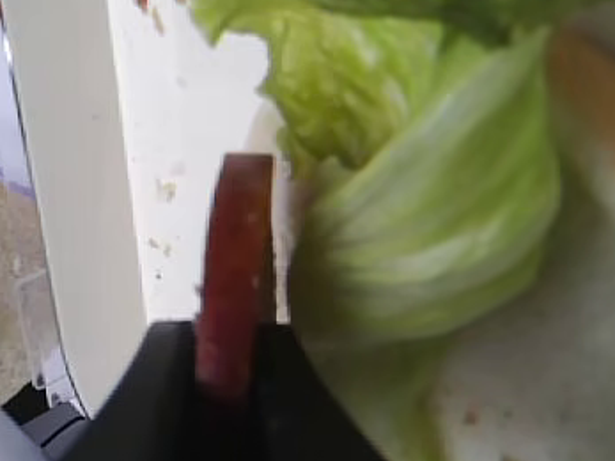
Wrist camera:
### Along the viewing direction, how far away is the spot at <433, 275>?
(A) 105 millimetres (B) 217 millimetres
A

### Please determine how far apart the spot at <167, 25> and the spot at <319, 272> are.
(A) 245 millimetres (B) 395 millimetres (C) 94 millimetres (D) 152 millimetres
C

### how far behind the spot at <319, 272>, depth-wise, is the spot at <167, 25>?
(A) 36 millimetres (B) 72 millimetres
B

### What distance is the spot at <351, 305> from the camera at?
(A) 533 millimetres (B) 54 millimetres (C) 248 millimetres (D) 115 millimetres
D

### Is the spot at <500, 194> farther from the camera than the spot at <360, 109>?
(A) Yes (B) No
B

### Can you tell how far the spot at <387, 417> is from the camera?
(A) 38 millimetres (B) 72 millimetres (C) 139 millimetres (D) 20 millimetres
C

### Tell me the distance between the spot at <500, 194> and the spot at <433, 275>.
13 millimetres

